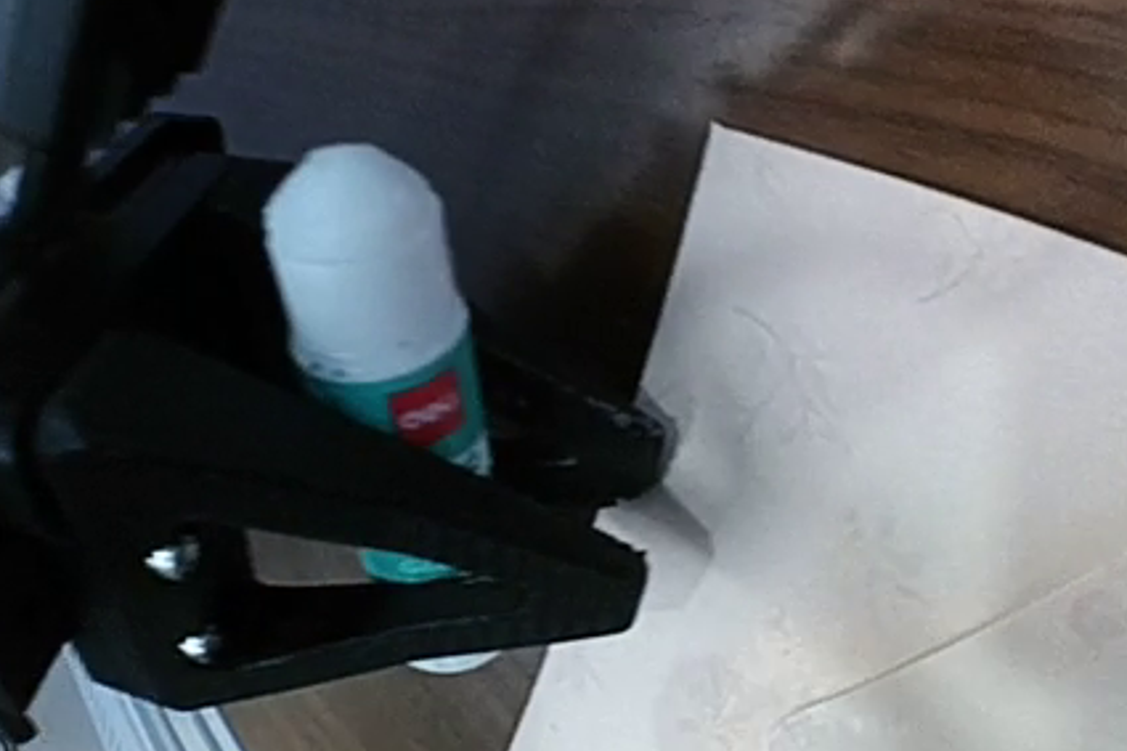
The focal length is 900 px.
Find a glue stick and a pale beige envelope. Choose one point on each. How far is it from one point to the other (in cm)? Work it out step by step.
Glue stick: at (356, 232), depth: about 10.1 cm
Pale beige envelope: at (934, 712), depth: about 10.1 cm
Offset in the image plane: about 9.8 cm
Depth offset = 10.1 - 10.1 = 0.0 cm
Total distance = sqrt(offset in the image plane^2 + depth offset^2) = sqrt(9.8^2 + 0.0^2) = 9.8 cm
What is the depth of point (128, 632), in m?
0.12
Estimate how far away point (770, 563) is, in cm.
12.5
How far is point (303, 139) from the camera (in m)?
0.24
